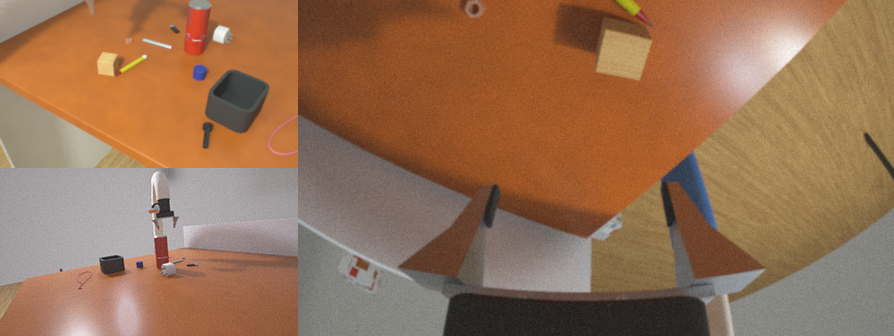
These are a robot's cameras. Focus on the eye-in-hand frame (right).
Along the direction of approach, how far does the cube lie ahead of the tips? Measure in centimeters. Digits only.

11.6

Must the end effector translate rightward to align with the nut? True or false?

False.

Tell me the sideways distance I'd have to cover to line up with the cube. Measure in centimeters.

right by 3.0

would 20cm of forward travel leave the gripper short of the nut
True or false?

False.

